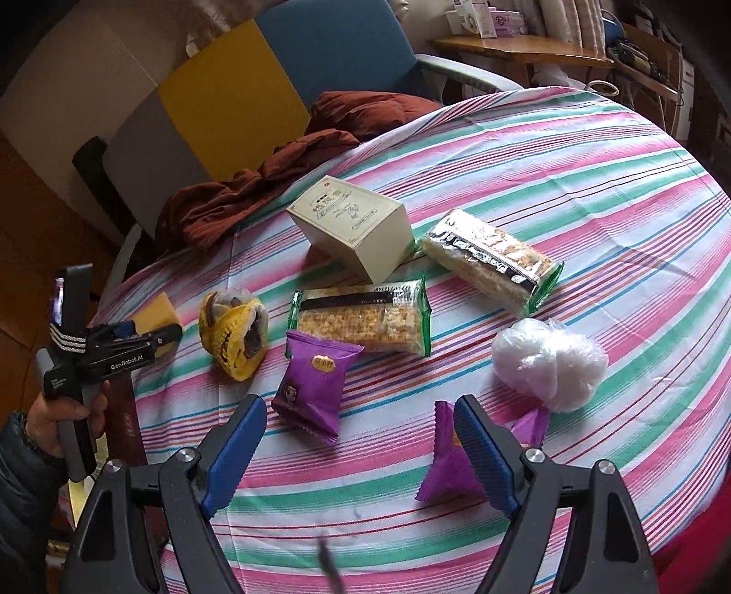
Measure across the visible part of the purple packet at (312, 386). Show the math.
Real size ~ 5.9 cm
Opposite edges: (303, 428), (324, 340)
Size in pixels = sqrt((324 - 303)**2 + (428 - 340)**2) = 90 px
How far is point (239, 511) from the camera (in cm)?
16.3
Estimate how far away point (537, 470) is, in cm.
6.1
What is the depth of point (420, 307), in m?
0.18
